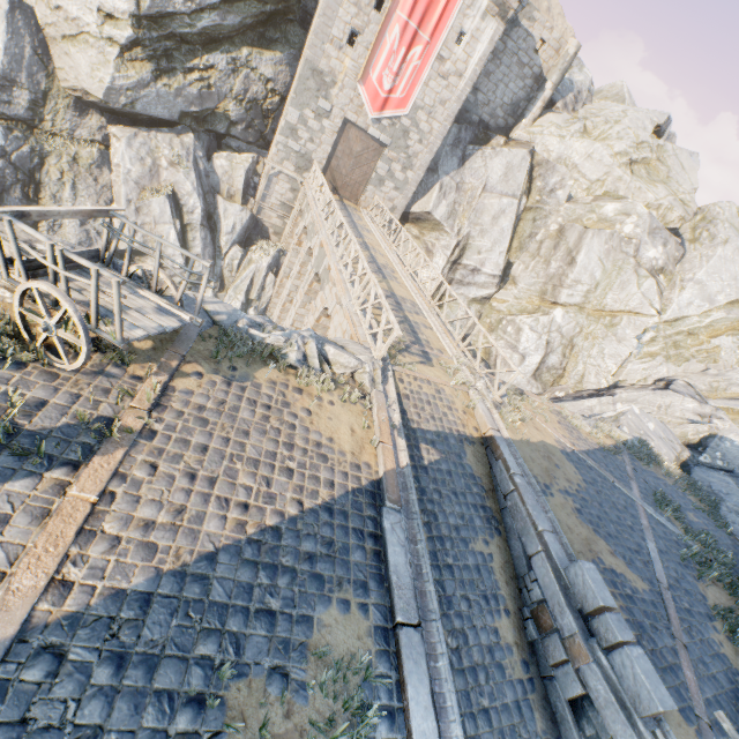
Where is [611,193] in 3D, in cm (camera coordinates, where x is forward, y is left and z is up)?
(2503, -1639, 1193)

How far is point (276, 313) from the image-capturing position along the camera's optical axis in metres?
21.5

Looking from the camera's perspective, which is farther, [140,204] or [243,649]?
[140,204]

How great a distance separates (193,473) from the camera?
4.92m

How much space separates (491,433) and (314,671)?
23.2ft

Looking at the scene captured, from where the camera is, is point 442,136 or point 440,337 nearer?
point 440,337

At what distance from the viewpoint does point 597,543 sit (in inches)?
332

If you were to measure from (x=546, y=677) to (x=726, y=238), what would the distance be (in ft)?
91.0

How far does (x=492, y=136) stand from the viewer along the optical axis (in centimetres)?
2578

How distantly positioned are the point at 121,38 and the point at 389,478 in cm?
2268

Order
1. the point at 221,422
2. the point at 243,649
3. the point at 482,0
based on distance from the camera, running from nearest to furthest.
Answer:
the point at 243,649, the point at 221,422, the point at 482,0

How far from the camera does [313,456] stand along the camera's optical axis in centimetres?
619

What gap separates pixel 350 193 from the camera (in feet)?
79.3

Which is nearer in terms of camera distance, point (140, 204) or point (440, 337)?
point (440, 337)

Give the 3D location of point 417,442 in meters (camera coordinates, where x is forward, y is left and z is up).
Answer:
(8.55, -1.11, -1.70)

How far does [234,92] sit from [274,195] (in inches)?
210

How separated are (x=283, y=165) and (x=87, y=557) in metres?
23.3

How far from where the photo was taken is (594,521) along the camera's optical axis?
9.09 m

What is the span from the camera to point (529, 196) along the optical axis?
26359 millimetres

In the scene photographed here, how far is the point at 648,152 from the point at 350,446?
105ft

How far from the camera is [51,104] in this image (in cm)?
1786

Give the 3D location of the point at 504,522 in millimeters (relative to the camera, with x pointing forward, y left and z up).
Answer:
(8336, -3035, -3452)

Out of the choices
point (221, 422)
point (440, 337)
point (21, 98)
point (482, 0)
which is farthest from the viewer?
point (482, 0)
